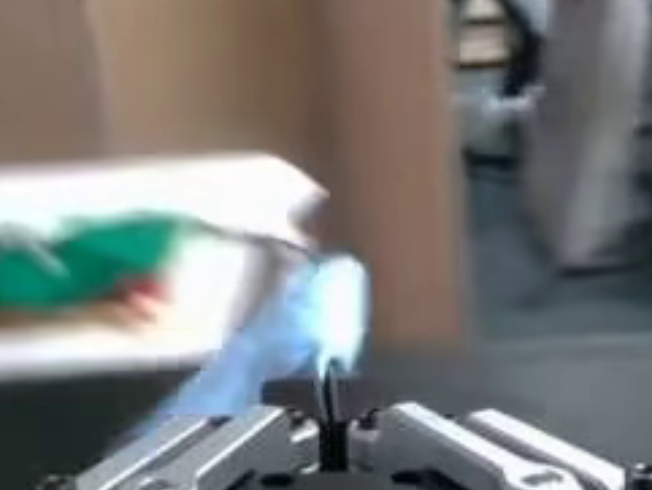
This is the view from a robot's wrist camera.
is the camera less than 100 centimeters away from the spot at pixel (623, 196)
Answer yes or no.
no
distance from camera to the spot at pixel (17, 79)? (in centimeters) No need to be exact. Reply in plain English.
Seen from the camera, the spot at pixel (17, 79) lies at a depth of 182 centimeters.
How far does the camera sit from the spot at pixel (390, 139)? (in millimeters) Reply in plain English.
From the viewpoint of this photo, the spot at pixel (390, 139) is 1720 millimeters away.
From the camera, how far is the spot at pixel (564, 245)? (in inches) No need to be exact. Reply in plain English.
The range from the camera to the spot at pixel (564, 245) is 109 inches.
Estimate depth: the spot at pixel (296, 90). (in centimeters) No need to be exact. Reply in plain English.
From the lens, the spot at pixel (296, 90) is about 194 centimeters away.
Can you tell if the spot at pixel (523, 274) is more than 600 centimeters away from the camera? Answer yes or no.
no
